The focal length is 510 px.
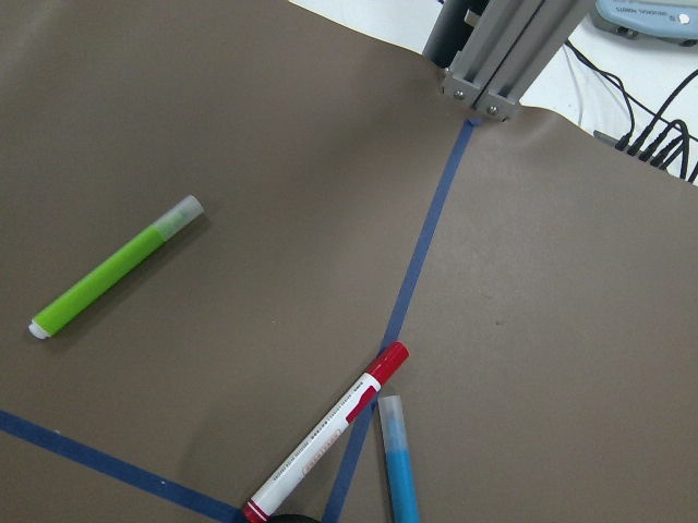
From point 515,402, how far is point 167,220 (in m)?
0.278

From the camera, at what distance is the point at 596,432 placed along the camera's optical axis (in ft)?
1.203

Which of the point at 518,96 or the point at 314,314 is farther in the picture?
the point at 518,96

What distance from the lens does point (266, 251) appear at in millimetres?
368

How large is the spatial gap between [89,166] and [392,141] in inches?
9.19

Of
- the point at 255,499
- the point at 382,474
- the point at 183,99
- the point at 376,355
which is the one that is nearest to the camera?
the point at 255,499

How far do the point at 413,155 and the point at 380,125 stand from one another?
0.038m

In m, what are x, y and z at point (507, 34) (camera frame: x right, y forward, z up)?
(0.120, 0.382, 0.173)

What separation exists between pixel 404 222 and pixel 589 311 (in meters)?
0.163

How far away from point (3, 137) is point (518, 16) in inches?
15.03

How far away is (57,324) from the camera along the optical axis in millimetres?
315

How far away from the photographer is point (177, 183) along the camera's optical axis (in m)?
0.374

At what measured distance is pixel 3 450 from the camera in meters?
0.293

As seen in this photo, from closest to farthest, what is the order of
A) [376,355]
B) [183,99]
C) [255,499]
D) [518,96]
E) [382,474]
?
[255,499]
[382,474]
[376,355]
[183,99]
[518,96]

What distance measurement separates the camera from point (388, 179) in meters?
0.410

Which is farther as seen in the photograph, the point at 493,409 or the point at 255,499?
the point at 493,409

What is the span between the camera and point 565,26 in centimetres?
36.1

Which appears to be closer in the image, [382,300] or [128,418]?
[128,418]

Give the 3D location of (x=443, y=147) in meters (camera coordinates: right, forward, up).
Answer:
(0.080, 0.432, 0.099)

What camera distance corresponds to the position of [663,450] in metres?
0.372

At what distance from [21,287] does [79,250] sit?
1.63 inches

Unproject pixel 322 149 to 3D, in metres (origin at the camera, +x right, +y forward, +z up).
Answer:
(-0.022, 0.409, 0.092)

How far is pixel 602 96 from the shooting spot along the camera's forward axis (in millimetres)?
641
